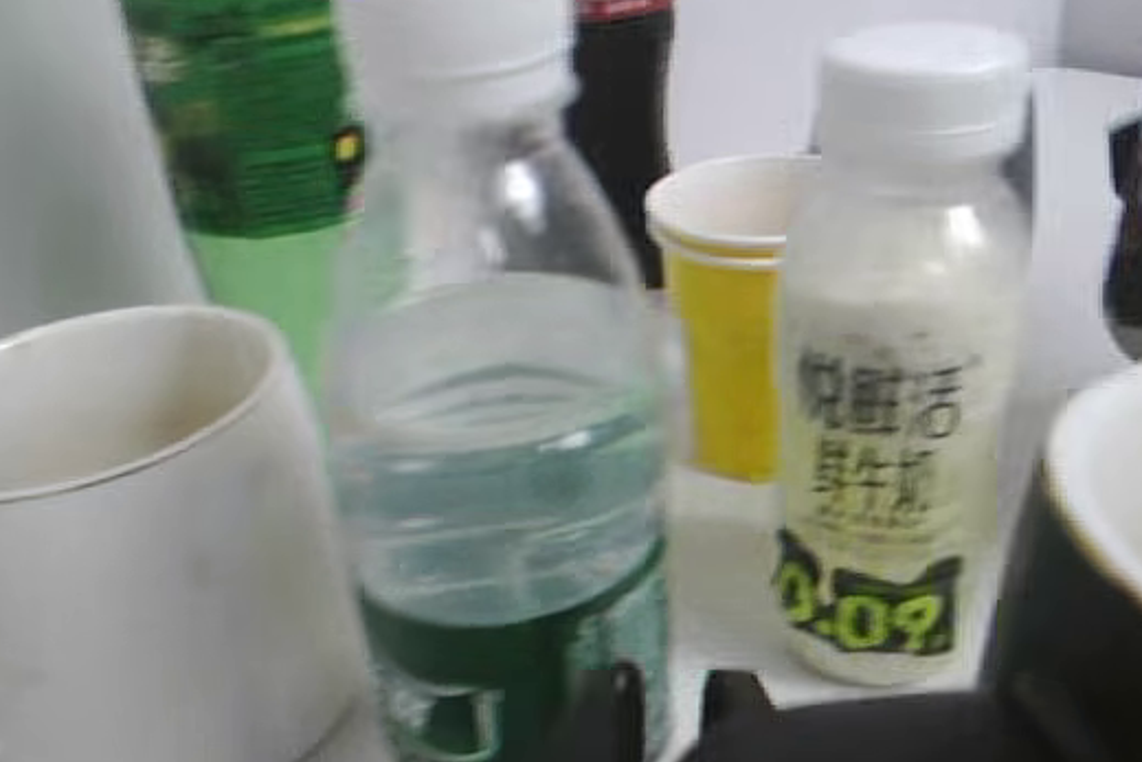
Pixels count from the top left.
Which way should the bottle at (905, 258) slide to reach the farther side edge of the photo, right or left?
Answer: left
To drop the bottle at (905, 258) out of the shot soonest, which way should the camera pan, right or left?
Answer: left
